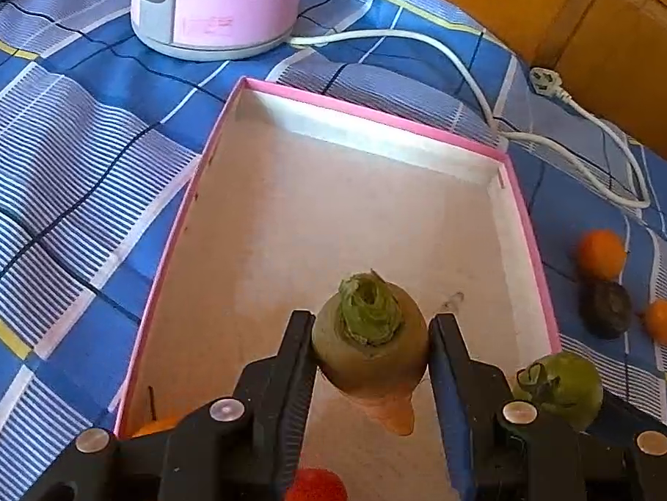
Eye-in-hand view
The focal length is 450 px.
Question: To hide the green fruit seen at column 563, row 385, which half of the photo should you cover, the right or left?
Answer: right

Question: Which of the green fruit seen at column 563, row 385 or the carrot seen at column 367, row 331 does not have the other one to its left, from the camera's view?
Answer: the carrot

